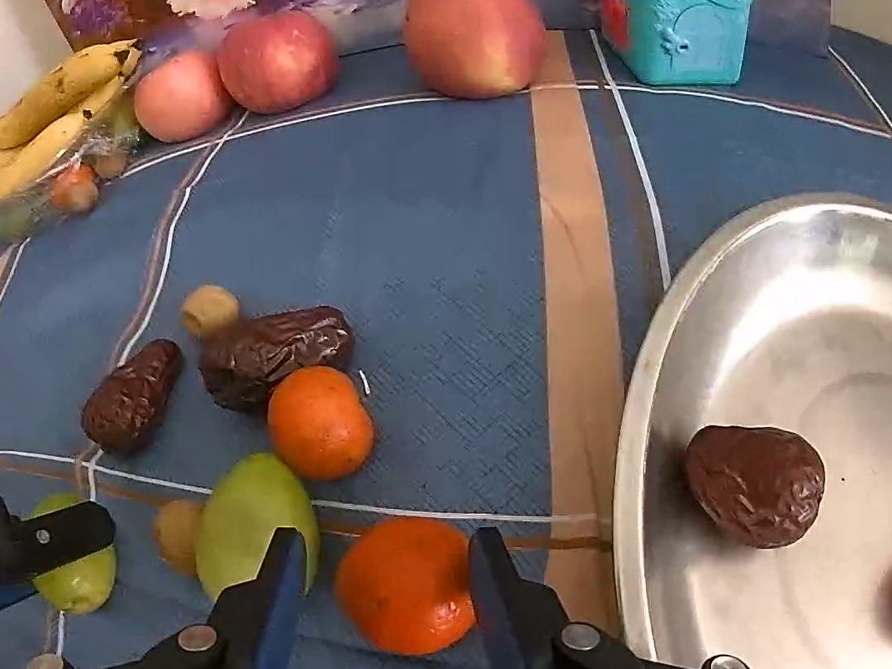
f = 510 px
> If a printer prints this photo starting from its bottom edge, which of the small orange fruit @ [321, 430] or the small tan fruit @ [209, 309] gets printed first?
the small orange fruit
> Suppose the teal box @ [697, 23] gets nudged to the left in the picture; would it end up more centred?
yes
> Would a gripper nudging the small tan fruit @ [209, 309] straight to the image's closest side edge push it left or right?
left
